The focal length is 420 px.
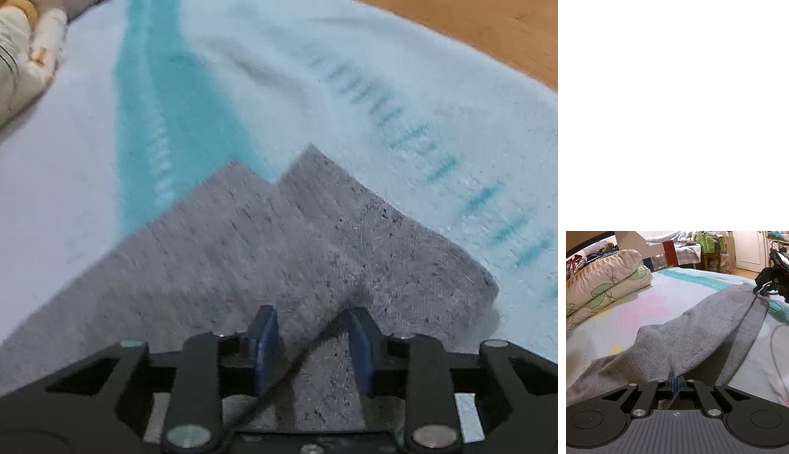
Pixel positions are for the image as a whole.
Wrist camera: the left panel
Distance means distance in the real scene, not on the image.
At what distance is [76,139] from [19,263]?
0.16m

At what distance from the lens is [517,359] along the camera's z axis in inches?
2.88

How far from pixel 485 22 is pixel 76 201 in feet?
3.38

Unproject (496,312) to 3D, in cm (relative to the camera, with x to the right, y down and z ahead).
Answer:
(8.5, 3.4, 14.5)

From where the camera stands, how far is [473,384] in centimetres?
8.0

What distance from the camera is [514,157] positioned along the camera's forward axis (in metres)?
0.19

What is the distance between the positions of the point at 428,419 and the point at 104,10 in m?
0.95

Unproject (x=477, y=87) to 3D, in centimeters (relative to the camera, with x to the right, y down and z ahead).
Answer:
(12.5, -8.8, 23.3)

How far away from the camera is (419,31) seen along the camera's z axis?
0.30 m

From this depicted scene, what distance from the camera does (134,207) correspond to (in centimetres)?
28.0

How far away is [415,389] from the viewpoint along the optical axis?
0.224ft

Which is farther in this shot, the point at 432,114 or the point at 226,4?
the point at 226,4

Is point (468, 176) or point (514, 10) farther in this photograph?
point (514, 10)

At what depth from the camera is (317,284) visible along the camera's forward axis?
152 millimetres

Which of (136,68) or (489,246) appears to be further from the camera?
(136,68)

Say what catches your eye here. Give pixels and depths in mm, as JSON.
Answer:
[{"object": "wooden floor", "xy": [556, 31], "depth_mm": 777}]

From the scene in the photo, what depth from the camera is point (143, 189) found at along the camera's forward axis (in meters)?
0.29

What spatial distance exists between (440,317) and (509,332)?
1.39 inches
